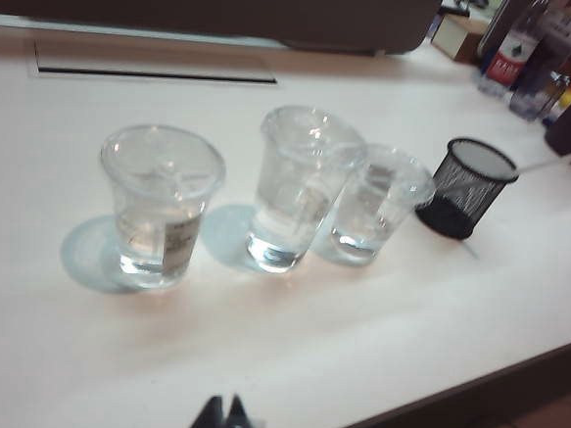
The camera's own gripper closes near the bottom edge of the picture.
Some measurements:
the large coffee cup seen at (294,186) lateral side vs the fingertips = Right
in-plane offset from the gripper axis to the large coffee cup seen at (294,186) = 1.1 inches to the right and 2.7 inches down
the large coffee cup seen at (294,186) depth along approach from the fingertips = 11.4 inches
